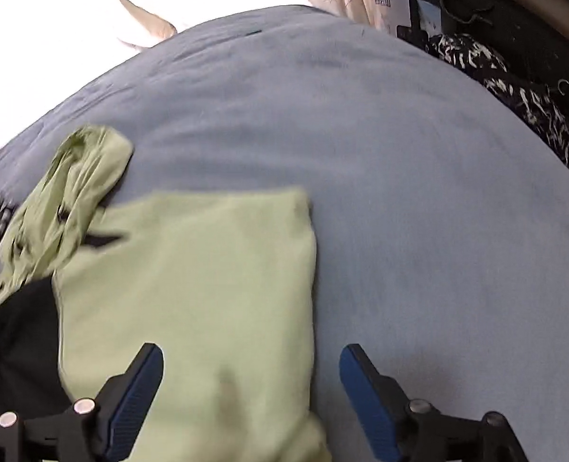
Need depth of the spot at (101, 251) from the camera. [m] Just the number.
0.246
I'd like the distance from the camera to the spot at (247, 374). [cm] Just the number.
15.0
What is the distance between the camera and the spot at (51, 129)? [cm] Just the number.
59.8
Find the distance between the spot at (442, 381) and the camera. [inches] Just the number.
5.3
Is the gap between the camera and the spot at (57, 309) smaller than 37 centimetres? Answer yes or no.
yes
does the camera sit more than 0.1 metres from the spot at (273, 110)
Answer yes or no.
yes
